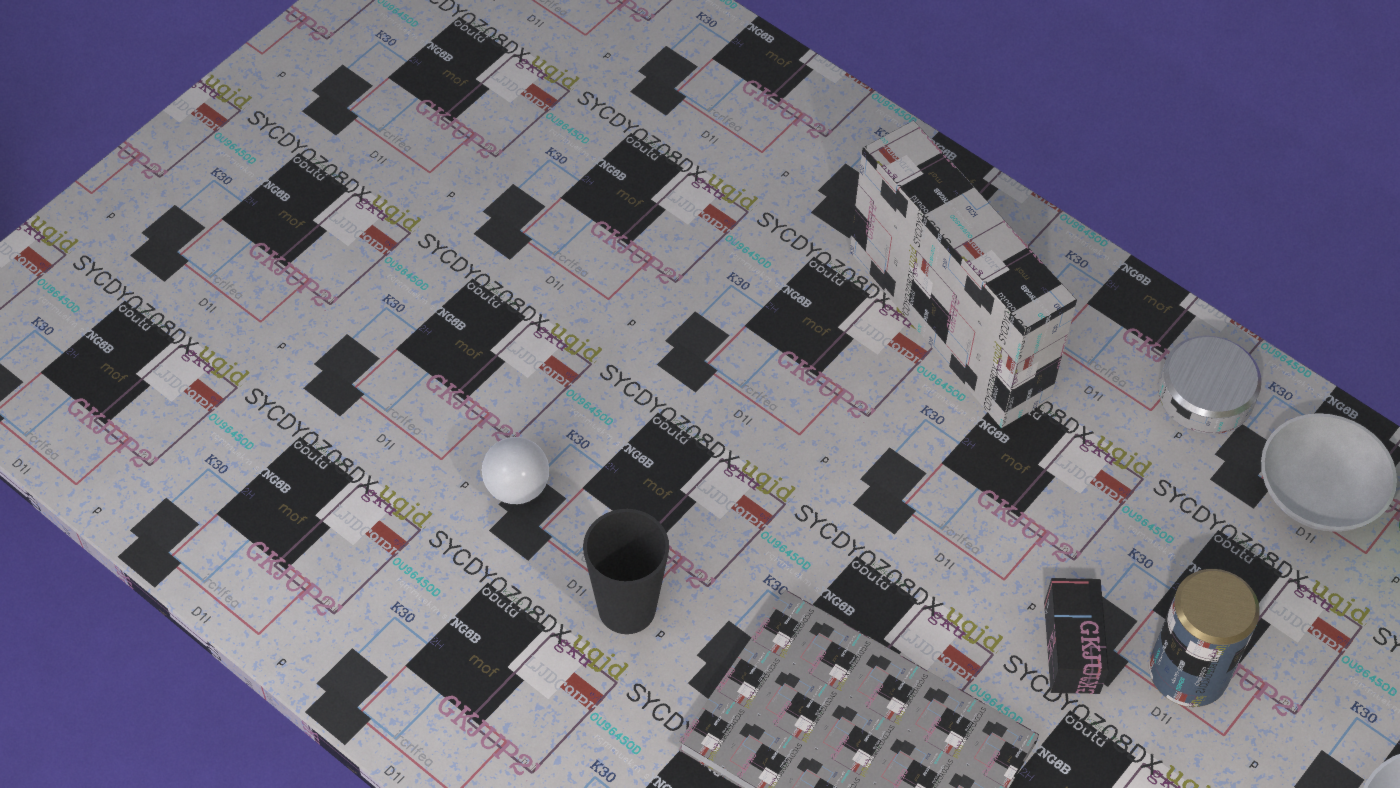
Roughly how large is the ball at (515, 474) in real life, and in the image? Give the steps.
Real size ~ 5.5 cm
Opposite edges: (515, 437), (515, 503)
Size in pixels = 503 - 437 = 66 px
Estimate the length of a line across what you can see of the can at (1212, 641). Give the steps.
Real size ~ 6.4 cm
Opposite edges: (1165, 620), (1241, 655)
Size in pixels = sqrt((1241 - 1165)**2 + (655 - 620)**2) = 84 px
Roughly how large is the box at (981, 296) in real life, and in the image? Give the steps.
Real size ~ 25.5 cm
Opposite edges: (861, 157), (1054, 382)
Size in pixels = sqrt((1054 - 861)**2 + (382 - 157)**2) = 296 px
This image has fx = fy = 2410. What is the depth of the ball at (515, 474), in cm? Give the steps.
Depth = focal length * real size / size in pixels = 2410 * 5.5 / 66 = 200.8 cm
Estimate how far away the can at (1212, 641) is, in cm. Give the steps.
Depth = focal length * real size / size in pixels = 2410 * 6.4 / 84 = 183.6 cm
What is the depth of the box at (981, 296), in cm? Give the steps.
Depth = focal length * real size / size in pixels = 2410 * 25.5 / 296 = 207.6 cm
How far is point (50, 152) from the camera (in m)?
3.006
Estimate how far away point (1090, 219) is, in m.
2.981
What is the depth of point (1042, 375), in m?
2.064
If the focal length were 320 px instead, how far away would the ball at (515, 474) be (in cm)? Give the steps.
Depth = focal length * real size / size in pixels = 320 * 5.5 / 66 = 26.7 cm
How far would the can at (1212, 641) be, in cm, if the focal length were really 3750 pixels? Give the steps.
Depth = focal length * real size / size in pixels = 3750 * 6.4 / 84 = 285.7 cm
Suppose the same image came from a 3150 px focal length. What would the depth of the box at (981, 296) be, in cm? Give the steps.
Depth = focal length * real size / size in pixels = 3150 * 25.5 / 296 = 271.4 cm
